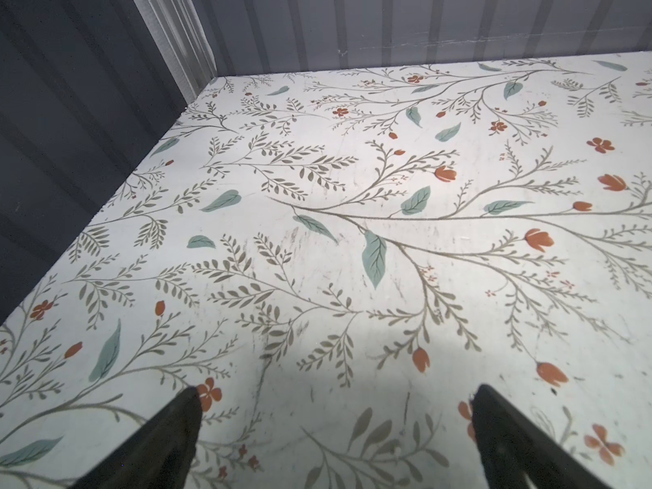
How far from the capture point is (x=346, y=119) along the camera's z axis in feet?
0.875

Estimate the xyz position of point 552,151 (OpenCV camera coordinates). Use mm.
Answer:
(172, -66, 201)

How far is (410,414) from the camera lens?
121 mm

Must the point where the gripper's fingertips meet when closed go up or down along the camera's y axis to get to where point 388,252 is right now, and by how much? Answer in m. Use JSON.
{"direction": "up", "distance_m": 0.046}

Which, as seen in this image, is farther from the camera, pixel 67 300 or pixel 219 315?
pixel 67 300

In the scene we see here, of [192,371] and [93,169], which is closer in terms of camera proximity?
[192,371]

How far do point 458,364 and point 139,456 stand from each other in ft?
0.410

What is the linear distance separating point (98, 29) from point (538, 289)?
0.440 meters

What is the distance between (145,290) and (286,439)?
129 mm

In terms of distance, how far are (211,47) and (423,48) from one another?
0.957 feet

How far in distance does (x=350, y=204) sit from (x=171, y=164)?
0.182m

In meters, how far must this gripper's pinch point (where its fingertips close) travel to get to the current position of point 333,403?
0.040

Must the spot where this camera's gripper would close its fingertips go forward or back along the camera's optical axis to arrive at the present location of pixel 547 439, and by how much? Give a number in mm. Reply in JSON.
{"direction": "back", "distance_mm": 27}

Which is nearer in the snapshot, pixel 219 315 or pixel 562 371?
pixel 562 371

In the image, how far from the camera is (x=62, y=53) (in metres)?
0.260

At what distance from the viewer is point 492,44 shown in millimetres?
324

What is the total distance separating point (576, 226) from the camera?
0.529 feet

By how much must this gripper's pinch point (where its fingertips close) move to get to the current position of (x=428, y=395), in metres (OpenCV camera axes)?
(0.044, 0.014, 0.030)

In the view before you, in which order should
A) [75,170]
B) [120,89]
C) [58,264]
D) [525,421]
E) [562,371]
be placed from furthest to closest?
[120,89], [75,170], [58,264], [562,371], [525,421]

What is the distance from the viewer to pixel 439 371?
0.129 meters

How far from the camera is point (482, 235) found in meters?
0.168

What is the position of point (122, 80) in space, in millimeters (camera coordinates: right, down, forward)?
(-227, -171, 316)

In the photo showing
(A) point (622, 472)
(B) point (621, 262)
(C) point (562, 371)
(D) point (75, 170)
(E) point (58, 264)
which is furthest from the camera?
(D) point (75, 170)

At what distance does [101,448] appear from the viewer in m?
0.134

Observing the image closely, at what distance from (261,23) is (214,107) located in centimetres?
13.4

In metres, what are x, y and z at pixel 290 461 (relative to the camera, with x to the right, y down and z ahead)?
(-0.015, 0.087, 0.119)

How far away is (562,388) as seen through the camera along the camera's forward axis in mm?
117
